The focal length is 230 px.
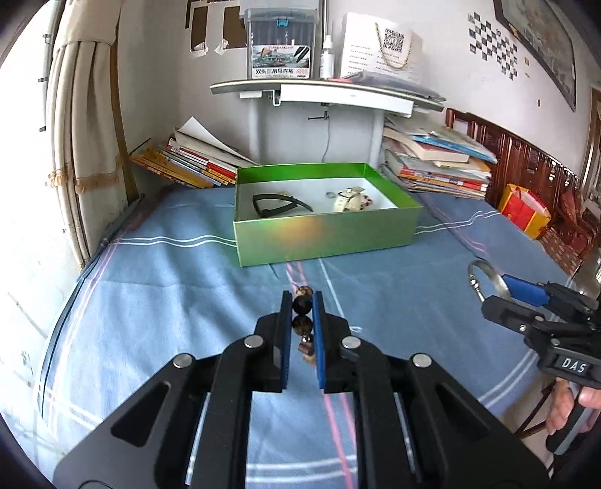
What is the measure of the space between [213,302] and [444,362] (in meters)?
0.28

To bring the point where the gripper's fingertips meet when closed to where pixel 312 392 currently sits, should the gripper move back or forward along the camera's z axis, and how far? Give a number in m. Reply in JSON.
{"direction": "forward", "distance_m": 0.047}

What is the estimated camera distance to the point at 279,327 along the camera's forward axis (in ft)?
0.28

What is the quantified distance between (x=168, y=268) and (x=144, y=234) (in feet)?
0.42

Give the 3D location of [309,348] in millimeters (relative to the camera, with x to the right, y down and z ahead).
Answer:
(5, 56, 109)

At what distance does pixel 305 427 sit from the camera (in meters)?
0.15

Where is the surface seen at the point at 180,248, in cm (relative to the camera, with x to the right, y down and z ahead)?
(-19.2, 1.5, 33.6)

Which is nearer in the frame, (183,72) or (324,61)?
(324,61)

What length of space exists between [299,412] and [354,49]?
66.3cm

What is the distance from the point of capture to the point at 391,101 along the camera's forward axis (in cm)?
33.8

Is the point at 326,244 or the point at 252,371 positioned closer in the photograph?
the point at 252,371

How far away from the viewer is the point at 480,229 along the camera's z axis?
40.2 centimetres

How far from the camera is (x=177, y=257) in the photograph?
318mm

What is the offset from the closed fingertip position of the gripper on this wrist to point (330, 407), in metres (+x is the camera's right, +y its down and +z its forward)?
(0.028, 0.116, 0.034)

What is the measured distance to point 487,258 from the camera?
32.8cm

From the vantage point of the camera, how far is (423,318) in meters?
0.24

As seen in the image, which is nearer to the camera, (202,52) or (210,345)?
(210,345)

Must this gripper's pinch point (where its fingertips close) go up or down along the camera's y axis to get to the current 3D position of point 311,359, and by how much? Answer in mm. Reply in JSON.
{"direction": "down", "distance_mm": 28}

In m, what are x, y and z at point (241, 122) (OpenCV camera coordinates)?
(-0.163, -0.322, 0.570)

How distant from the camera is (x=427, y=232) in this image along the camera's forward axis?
0.39 metres

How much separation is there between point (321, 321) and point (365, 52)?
0.59 m

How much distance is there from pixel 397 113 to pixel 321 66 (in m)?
0.21

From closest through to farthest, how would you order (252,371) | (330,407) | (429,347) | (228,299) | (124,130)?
(252,371), (330,407), (429,347), (228,299), (124,130)

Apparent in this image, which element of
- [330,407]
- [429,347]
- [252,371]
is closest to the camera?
[252,371]

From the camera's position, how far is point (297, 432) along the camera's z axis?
0.475ft

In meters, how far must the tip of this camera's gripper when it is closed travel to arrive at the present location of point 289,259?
0.19

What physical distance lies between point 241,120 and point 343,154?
32.8cm
